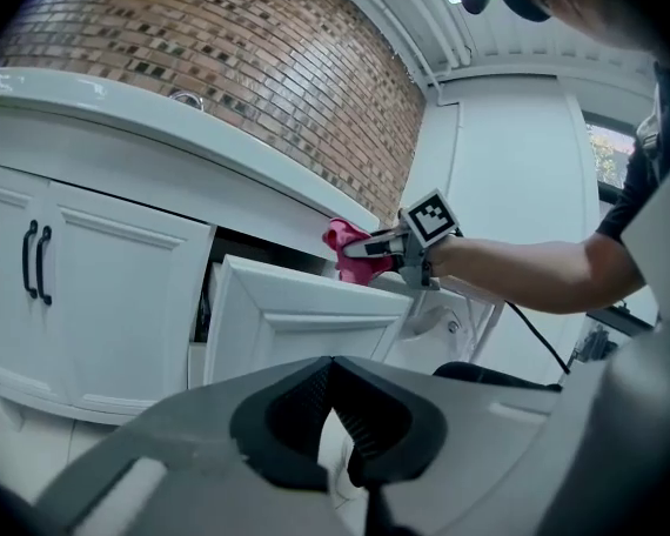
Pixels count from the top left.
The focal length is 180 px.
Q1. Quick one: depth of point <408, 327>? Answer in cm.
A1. About 88.9 cm.

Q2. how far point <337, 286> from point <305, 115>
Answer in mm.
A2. I get 931 mm.

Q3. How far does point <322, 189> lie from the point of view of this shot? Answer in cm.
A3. Depth: 31.9 cm.

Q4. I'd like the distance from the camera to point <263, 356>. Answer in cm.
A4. Roughly 13.3 cm.

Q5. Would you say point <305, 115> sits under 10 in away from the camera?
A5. nope

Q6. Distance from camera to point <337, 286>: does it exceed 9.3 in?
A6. nope

